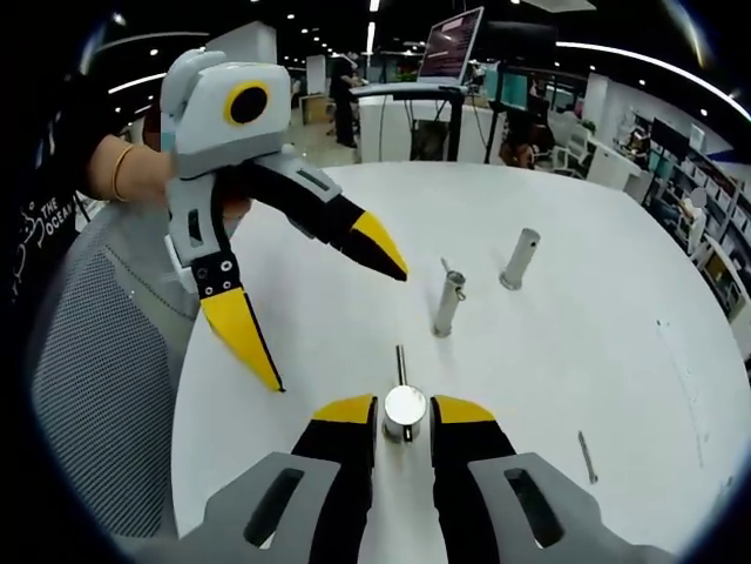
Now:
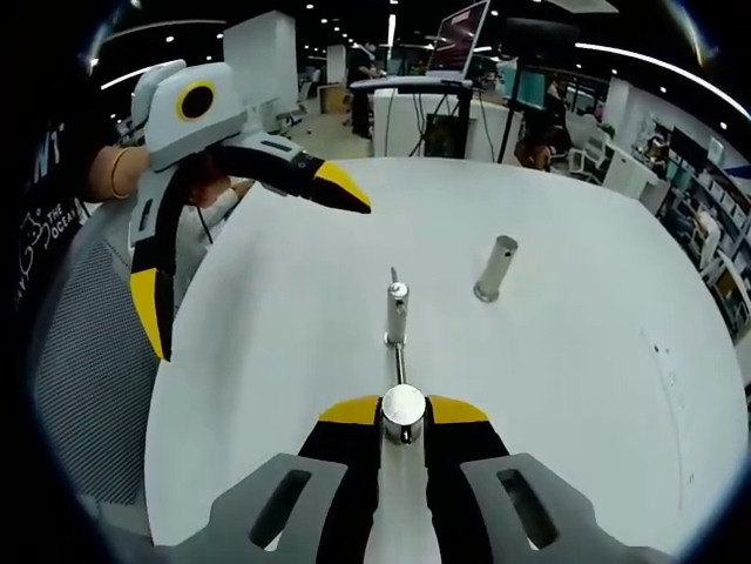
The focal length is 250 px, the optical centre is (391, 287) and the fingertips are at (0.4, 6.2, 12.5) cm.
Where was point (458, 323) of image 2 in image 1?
[491, 310]
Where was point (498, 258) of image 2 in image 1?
[523, 248]
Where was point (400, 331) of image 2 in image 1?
[450, 319]
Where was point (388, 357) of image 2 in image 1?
[439, 346]
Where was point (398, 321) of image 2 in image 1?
[451, 307]
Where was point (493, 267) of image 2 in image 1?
[518, 256]
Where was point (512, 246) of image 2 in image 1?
[535, 237]
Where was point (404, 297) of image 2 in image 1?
[461, 284]
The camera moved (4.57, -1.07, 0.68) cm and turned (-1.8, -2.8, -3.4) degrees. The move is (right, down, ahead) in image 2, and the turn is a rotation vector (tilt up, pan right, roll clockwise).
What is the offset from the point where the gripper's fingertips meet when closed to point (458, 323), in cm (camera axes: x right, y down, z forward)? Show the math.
Same point in image 1: (491, 310)
Lens distortion: too large to triangulate
Depth by eye: about 21.0 cm
Right of the camera: about 5.8 cm
Down from the camera: about 3.2 cm
Offset = (right, down, depth) - fingertips = (5.8, 3.2, 21.0) - (0.4, 6.2, 12.5) = (5.4, -3.0, 8.5) cm
Would closing now pinch that exact spot? no
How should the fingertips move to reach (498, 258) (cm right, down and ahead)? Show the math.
Same point in image 1: (523, 248)
Lens distortion: too large to triangulate
Depth by eye: about 19.3 cm
Right of the camera: about 8.9 cm
Down from the camera: about -2.4 cm
Offset = (right, down, depth) - fingertips = (8.9, -2.4, 19.3) - (0.4, 6.2, 12.5) = (8.5, -8.6, 6.8) cm
Would closing now pinch that exact spot? no
